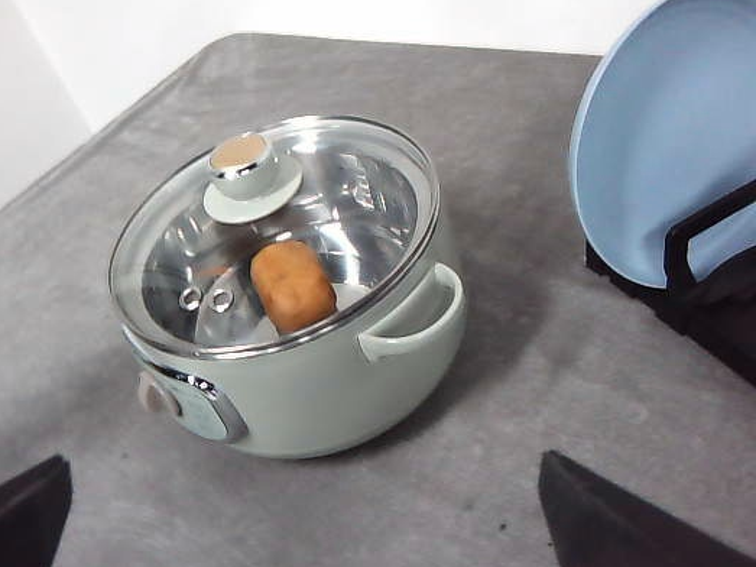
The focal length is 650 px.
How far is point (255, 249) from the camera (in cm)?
55.3
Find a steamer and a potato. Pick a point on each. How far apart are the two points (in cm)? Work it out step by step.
Steamer: at (294, 334), depth ≈ 37.7 cm
Potato: at (294, 285), depth ≈ 46.8 cm
Gap across the image ≈ 3.3 cm
Depth gap = 46.8 - 37.7 = 9.1 cm
Straight-line distance = √(gap across the image² + depth gap²) = √(3.3² + 9.1²) = 9.7 cm
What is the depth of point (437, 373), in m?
0.444
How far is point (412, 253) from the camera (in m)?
0.394
